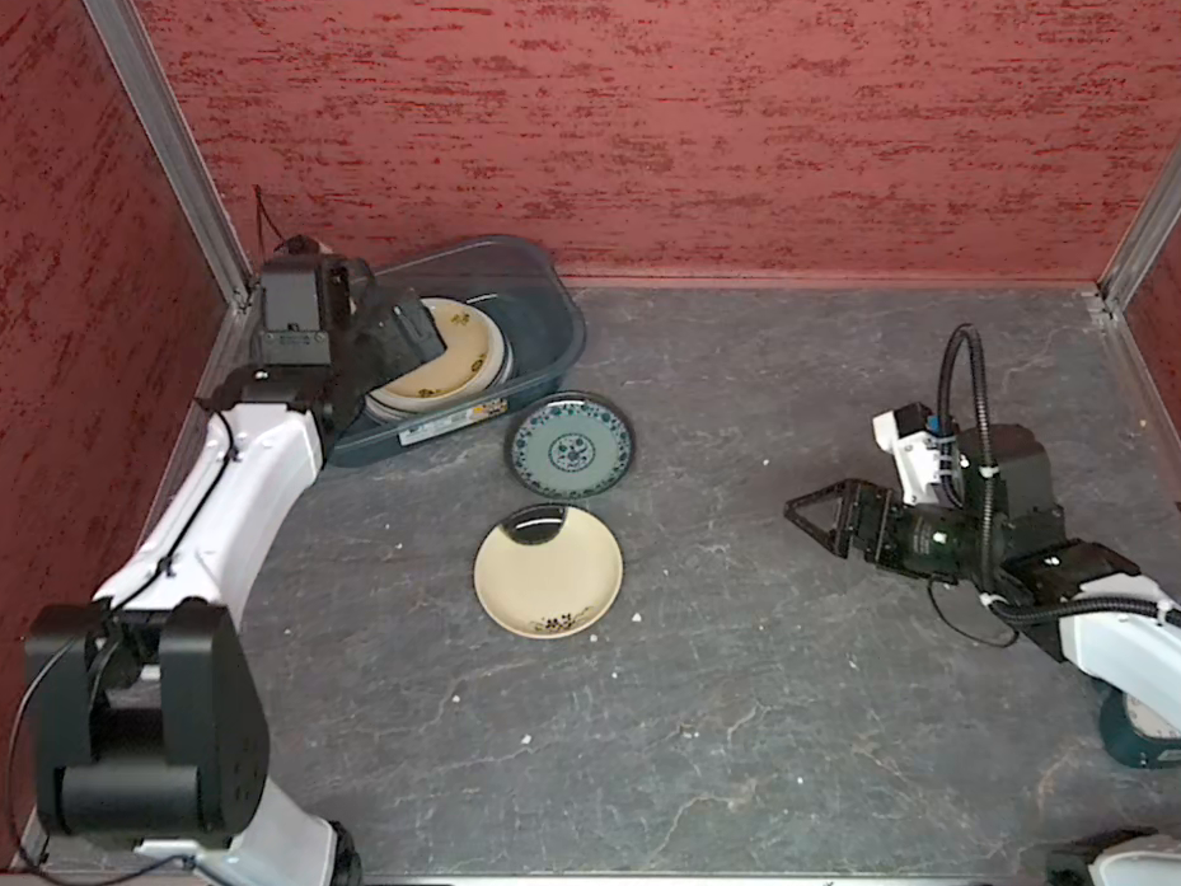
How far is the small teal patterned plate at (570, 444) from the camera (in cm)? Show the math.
Physical size ~ 15.1 cm
Edge pixels: (513, 415), (627, 472)
Size in pixels = sqrt((627 - 513)**2 + (472 - 415)**2) = 127 px
Focal length ~ 920 px
Distance from the camera = focal length * physical size / size in pixels = 920 * 15.1 / 127 = 109.4 cm
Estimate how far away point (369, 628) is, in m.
0.929
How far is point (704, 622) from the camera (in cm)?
93.7
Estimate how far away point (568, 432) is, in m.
1.086
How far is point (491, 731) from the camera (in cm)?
86.3
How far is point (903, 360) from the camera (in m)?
1.176
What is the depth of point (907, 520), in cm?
77.2
